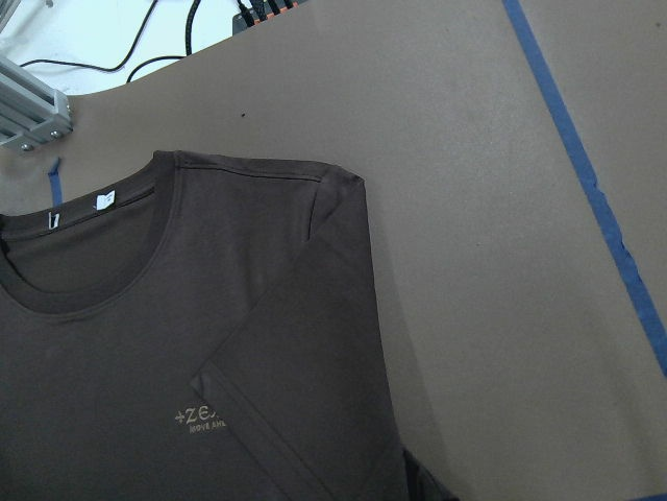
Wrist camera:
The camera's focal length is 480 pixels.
**Question:** What's the camera's distance to point 105,468? Use m. Round it.
**Answer:** around 0.35m

**Question:** Determine whether point 271,414 is located at a distance greater than 0.8m from the camera. (Y/N)
**Answer:** N

**Question:** Need to know how much deeper point 419,175 is than point 553,313. Use m. Round it.
**Answer:** around 0.05m

**Question:** How far does the camera sit from point 565,252? Use m. Round it.
**Answer:** around 0.30m

**Question:** Does point 616,133 fall at a range of less than 0.1m from the camera? (Y/N)
**Answer:** N

**Question:** Camera-to-point 465,147 range? Use m. Round it.
**Answer:** around 0.33m

